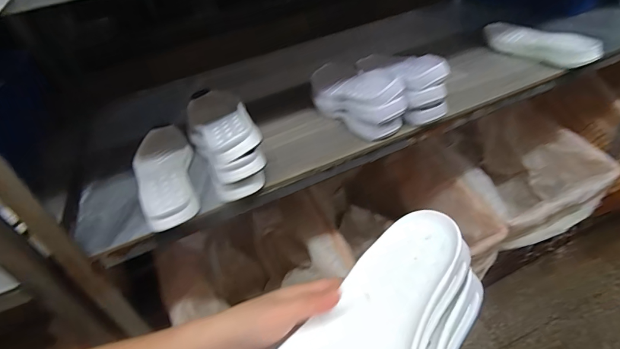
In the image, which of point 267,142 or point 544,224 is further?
point 544,224

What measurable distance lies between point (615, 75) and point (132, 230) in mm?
1713

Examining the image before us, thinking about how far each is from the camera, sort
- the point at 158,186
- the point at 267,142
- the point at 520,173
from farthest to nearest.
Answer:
the point at 520,173, the point at 267,142, the point at 158,186

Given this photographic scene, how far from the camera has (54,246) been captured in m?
0.541

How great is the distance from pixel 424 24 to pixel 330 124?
70.8 cm

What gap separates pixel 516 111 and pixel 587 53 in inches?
26.15

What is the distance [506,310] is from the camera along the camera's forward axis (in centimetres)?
137.3

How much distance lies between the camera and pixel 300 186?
679 mm

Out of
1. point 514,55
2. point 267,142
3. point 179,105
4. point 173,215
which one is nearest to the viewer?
point 173,215

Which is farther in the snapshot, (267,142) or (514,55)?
(514,55)

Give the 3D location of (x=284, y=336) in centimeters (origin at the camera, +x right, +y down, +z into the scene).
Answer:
(-2.2, 13.8, 30.5)

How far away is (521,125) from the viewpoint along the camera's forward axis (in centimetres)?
146.2

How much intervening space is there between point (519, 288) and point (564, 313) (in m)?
0.161

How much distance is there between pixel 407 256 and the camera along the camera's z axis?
359 mm

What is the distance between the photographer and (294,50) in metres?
1.193

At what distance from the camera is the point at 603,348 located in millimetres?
1227

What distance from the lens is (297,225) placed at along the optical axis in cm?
124.2

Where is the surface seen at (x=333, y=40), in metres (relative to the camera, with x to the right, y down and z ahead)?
(0.080, -0.452, 1.201)

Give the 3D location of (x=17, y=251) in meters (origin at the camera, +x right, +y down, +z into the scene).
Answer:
(-0.434, 0.114, 0.530)

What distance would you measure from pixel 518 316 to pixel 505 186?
518 millimetres

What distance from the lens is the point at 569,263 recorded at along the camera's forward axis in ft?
4.883

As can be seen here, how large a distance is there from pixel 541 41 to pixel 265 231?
0.985 m

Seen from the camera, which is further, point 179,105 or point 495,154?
point 495,154
